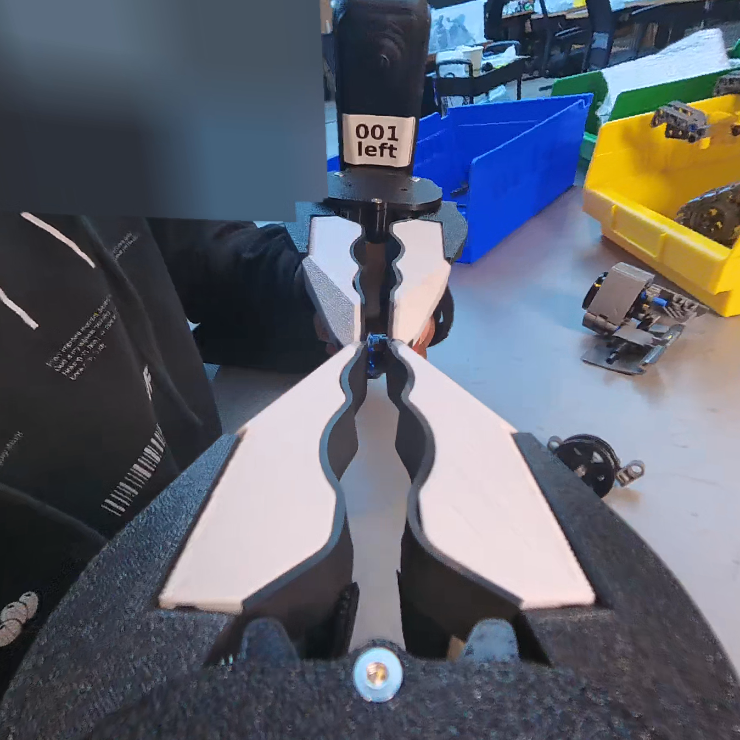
Tell me which of point (385,71) and point (704,84) sits nearer to the lens.
Point (385,71)
Tell me which of point (20,308) and point (342,418) sits nearer to the lens.
Point (342,418)
Tell me which of point (392,98) and point (38,649) sits nearer to the lens.
Point (38,649)
distance camera point (511,516)
Use mm. Write numbers in words.
Seventy-four millimetres
What's the straight distance from point (385,71) over to point (511,516) in mm? Write numbers in words.
Two hundred twenty-five millimetres
